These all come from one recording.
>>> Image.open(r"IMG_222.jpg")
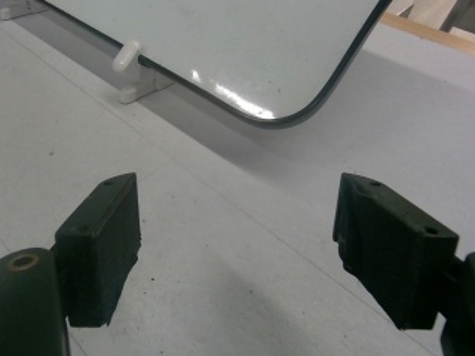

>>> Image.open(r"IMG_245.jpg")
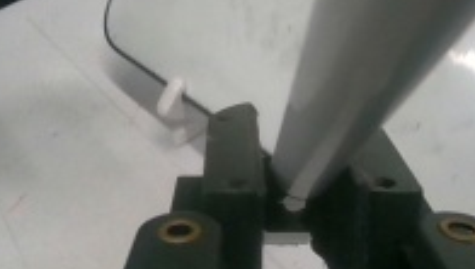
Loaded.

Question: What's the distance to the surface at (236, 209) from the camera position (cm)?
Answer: 7.8 cm

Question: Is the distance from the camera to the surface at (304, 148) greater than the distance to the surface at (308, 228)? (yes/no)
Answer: no

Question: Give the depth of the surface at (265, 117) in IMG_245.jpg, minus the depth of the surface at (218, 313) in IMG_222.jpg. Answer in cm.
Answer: 11.5 cm

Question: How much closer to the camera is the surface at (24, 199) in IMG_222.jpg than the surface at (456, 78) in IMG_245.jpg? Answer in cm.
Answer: 3.3 cm

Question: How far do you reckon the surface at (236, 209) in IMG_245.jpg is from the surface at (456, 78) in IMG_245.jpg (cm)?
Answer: 13.8 cm

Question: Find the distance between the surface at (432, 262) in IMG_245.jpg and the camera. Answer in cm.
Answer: 6.8 cm

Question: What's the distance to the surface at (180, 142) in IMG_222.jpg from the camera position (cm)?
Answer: 19.6 cm

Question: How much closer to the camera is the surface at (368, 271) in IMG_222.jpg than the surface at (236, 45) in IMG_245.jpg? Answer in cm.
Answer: 18.3 cm

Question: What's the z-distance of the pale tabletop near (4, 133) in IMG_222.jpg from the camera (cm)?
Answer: 18.1 cm

